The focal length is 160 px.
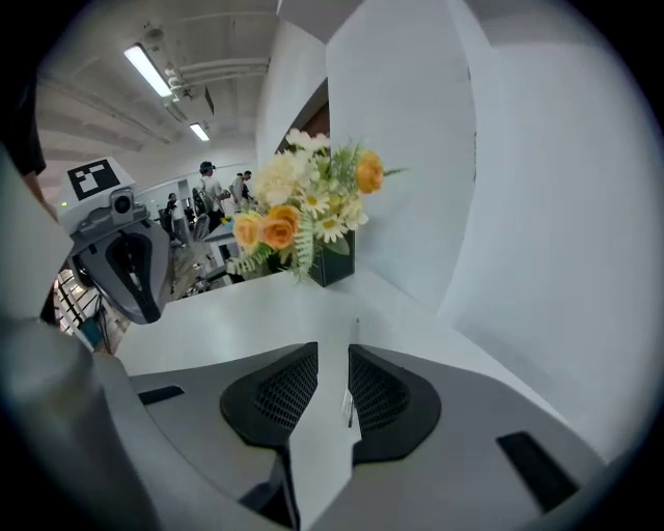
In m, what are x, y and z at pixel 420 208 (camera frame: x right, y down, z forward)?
(0.131, -0.086, 0.210)

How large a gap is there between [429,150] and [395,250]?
0.571 feet

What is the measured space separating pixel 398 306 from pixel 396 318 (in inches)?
1.19

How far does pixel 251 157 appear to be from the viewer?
3.213m

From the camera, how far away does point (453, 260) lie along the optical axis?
18.6 centimetres

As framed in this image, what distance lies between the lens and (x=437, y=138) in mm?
148

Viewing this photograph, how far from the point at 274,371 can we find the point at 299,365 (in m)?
0.023

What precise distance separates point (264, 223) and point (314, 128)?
103.1 cm

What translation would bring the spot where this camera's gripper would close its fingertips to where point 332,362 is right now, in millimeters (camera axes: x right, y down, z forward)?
(6, 68, 71)

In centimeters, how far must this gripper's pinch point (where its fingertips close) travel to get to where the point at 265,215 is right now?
12.3

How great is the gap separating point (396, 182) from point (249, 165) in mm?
4496

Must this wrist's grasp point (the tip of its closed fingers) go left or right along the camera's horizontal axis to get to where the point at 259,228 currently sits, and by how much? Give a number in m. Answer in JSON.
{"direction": "left", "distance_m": 0.065}

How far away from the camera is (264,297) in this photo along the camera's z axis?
0.975 ft

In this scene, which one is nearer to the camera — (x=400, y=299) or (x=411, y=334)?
(x=411, y=334)

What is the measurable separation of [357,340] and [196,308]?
12.75 inches

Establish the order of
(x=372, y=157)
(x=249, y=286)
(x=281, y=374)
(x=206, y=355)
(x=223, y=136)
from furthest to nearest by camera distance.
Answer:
(x=223, y=136), (x=249, y=286), (x=206, y=355), (x=372, y=157), (x=281, y=374)

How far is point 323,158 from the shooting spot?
13.8cm

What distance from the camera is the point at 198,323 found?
225 millimetres

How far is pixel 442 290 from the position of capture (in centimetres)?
21.2

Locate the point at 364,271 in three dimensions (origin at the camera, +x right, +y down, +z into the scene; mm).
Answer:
(76, 13, 373)

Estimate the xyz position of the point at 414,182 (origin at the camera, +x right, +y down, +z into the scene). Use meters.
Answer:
(0.123, -0.128, 0.205)

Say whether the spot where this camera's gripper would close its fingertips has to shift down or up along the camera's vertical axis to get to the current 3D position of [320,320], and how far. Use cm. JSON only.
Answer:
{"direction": "down", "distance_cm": 3.5}

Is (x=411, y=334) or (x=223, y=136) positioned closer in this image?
(x=411, y=334)

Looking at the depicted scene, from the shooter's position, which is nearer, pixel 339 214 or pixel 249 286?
pixel 339 214

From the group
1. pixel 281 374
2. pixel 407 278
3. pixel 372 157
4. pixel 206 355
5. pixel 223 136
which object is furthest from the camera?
pixel 223 136

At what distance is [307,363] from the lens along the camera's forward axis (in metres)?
0.093

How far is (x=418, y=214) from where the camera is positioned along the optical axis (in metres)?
0.216
